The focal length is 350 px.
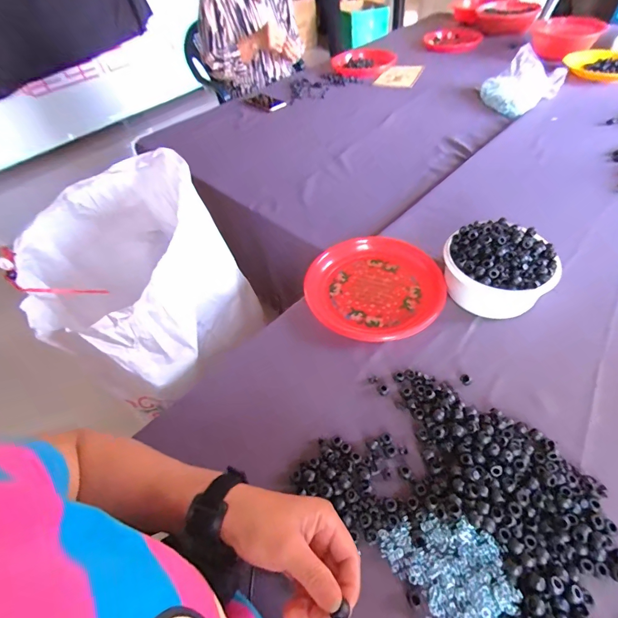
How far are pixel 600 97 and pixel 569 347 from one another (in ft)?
3.243

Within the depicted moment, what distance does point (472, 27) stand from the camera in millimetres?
1549

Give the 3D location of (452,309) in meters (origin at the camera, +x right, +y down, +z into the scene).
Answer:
(0.231, 0.001, 0.543)

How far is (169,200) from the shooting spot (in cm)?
64.7

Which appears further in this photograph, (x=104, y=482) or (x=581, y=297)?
(x=581, y=297)

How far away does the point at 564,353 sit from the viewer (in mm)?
483

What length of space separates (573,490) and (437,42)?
1841mm

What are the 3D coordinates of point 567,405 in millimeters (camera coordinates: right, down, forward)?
(336, 125, 434)

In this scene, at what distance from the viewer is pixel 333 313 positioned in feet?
1.895

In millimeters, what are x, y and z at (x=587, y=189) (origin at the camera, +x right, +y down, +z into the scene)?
(617, -265, 728)

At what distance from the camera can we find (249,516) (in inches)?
11.93

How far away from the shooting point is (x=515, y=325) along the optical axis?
0.522 meters

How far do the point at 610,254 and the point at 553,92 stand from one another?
0.738 metres

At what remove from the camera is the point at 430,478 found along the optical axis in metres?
0.397

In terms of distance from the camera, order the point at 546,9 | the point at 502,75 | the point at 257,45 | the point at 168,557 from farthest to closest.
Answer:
the point at 546,9, the point at 257,45, the point at 502,75, the point at 168,557

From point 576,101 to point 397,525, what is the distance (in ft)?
4.148

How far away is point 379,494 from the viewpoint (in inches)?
15.59

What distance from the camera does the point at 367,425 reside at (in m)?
0.459

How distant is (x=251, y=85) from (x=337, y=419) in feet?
5.067

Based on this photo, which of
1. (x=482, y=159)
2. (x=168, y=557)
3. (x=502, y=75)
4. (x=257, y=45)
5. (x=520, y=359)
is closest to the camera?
(x=168, y=557)

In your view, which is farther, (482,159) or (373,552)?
(482,159)

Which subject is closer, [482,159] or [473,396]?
[473,396]

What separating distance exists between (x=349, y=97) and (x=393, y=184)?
1.915 feet
